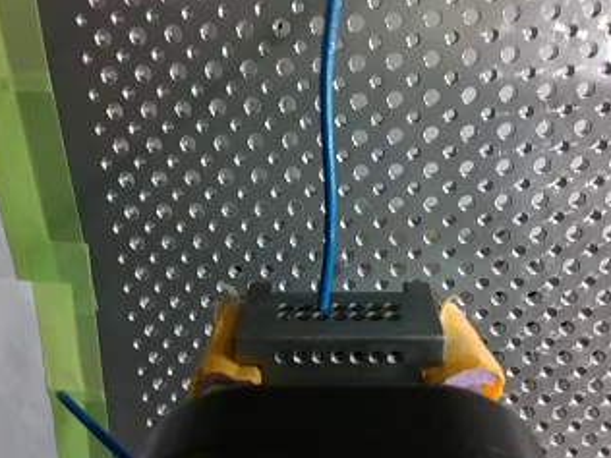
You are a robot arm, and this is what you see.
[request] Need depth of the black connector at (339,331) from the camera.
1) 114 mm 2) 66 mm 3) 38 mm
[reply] 1
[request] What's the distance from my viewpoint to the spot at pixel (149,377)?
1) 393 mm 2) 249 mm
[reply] 1
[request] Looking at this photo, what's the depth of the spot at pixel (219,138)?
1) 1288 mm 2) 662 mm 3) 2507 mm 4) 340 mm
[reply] 4
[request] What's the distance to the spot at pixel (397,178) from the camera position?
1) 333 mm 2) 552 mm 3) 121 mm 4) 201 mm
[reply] 1
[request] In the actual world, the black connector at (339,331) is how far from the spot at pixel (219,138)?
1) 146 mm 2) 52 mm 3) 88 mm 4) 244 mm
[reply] 4
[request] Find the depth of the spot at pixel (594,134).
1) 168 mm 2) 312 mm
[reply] 2
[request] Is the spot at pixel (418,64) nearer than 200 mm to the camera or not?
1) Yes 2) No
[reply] 2
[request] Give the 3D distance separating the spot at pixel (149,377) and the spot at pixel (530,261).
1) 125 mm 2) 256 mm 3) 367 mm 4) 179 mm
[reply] 2
